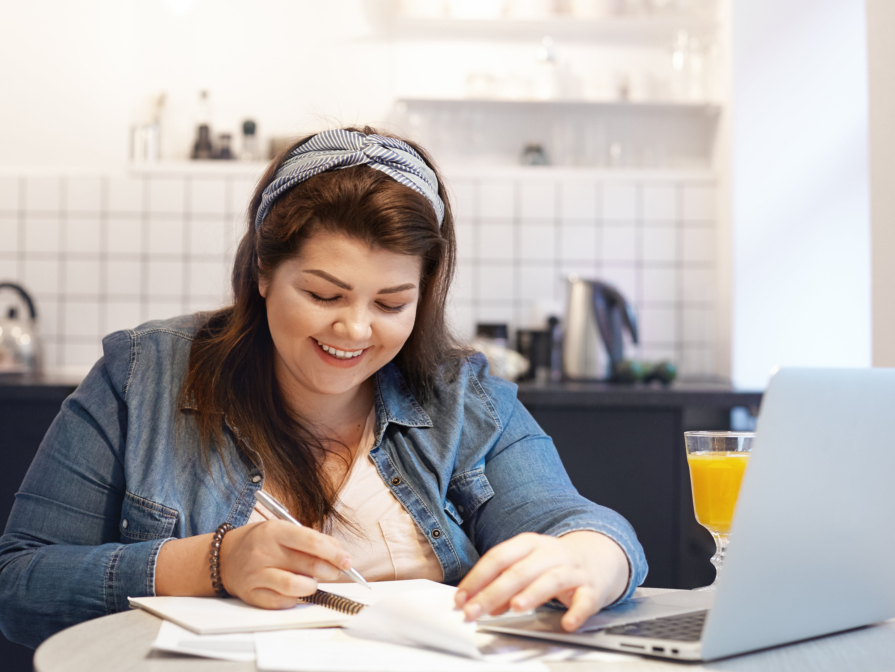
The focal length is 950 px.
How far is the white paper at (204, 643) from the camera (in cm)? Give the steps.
Opposite edges: (157, 635), (255, 648)
Actual size ≈ 7.6 cm
Size in the image = √((255 - 157)² + (648 - 635)²) = 99 px
Depth = focal length × actual size / size in the image = 950 × 7.6 / 99 = 72.9 cm
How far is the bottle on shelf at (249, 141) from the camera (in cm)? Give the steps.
Opposite edges: (250, 118), (249, 160)
Actual size ≈ 13.5 cm
Size in the image = √((250 - 249)² + (160 - 118)²) = 42 px
Depth = focal length × actual size / size in the image = 950 × 13.5 / 42 = 305.4 cm
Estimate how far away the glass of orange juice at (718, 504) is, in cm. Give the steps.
Opposite edges: (719, 431), (719, 577)
Actual size ≈ 14.8 cm
Size in the image = 577 - 431 = 146 px
Depth = focal length × actual size / size in the image = 950 × 14.8 / 146 = 96.3 cm
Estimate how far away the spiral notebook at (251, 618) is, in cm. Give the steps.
Opposite edges: (144, 610), (454, 588)
Actual size ≈ 27.3 cm
Size in the image = √((454 - 144)² + (610 - 588)²) = 311 px
Depth = focal length × actual size / size in the image = 950 × 27.3 / 311 = 83.4 cm
